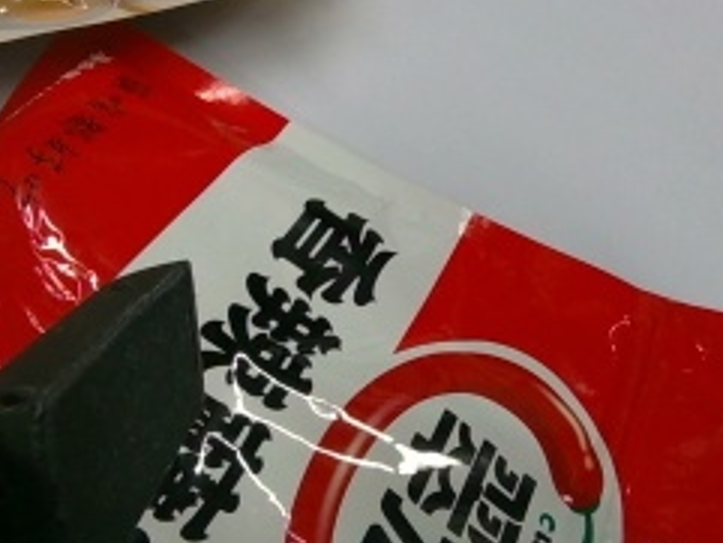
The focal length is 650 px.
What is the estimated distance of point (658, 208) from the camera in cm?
18.9

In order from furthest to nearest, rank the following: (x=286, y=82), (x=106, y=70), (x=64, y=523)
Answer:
(x=286, y=82) > (x=106, y=70) > (x=64, y=523)

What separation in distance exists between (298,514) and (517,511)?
44mm

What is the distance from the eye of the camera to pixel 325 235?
16.1 centimetres

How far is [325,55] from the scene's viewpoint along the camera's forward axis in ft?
0.680

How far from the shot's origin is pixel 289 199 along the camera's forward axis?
0.162 meters

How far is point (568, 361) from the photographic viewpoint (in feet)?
0.502

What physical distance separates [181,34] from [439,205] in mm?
98

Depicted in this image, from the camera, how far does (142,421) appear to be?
0.081 m

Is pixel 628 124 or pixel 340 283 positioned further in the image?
pixel 628 124

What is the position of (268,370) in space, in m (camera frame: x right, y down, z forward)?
(-0.019, 0.021, 0.141)

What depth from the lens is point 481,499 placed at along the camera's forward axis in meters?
0.132

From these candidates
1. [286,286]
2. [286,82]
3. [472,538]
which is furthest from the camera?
[286,82]

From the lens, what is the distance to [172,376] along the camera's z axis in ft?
0.291

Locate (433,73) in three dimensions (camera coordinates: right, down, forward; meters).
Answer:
(0.024, -0.065, 0.209)

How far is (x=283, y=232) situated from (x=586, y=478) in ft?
0.288

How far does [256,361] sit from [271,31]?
118mm

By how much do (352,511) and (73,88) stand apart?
119mm

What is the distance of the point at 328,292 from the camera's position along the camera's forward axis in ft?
0.507

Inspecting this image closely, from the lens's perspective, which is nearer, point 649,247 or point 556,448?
point 556,448

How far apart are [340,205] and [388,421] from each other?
57 millimetres

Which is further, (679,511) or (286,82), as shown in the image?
(286,82)

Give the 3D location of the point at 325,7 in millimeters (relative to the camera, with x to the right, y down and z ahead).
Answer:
(-12, -90, 220)
